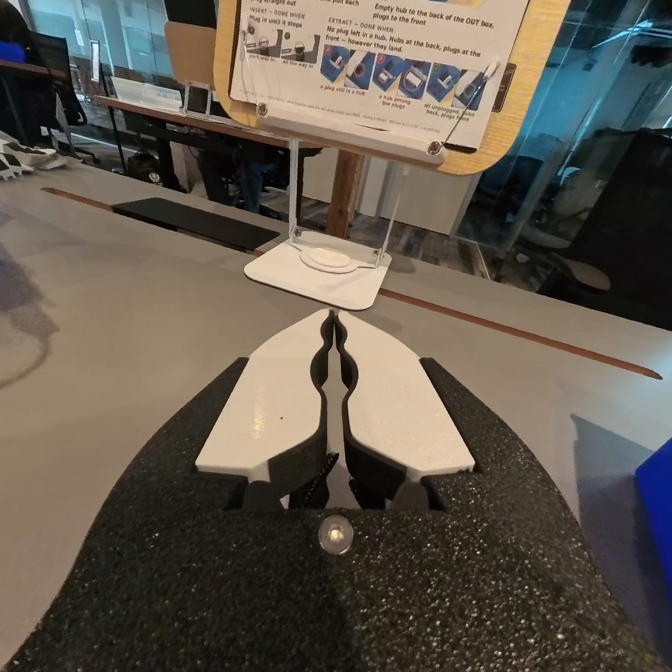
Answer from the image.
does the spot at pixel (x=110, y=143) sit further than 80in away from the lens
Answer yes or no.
yes
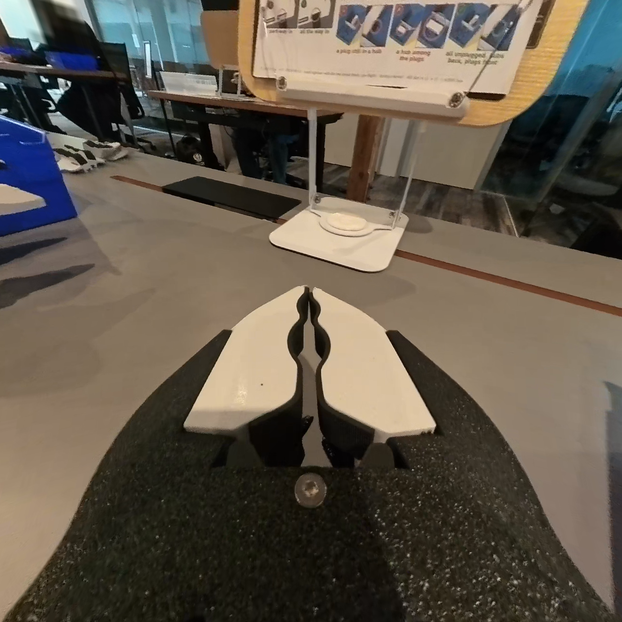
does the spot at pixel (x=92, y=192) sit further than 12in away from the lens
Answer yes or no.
yes
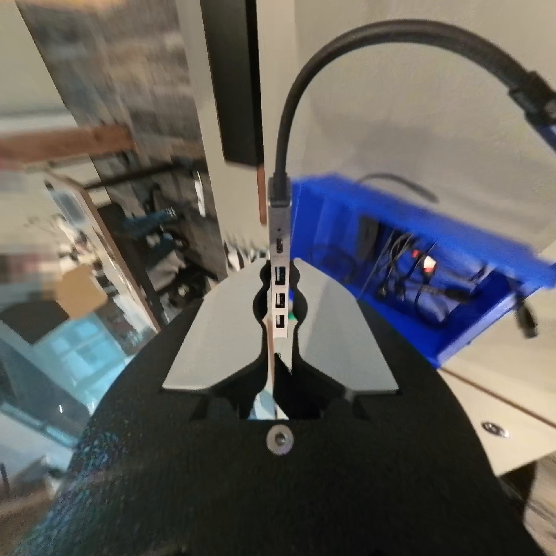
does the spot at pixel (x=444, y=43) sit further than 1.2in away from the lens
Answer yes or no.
yes
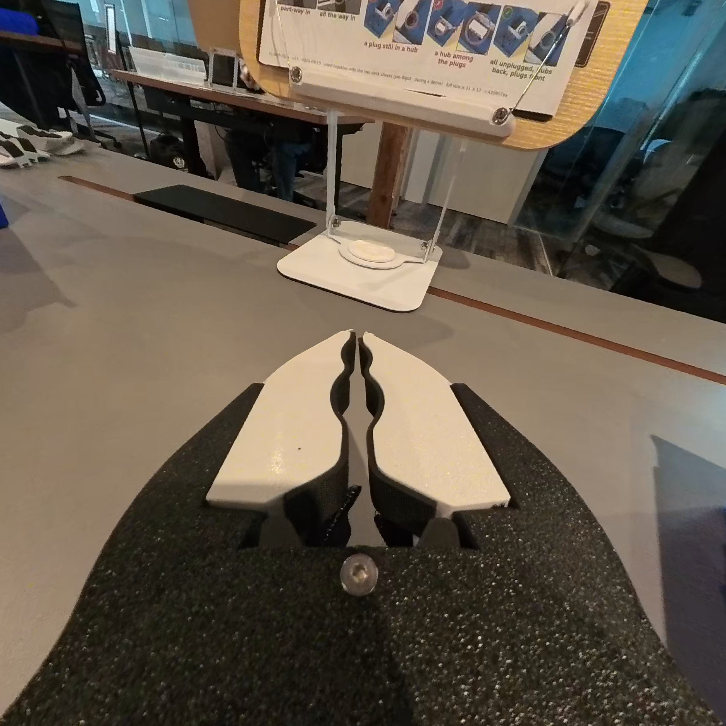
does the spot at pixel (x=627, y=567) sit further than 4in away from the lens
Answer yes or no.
yes
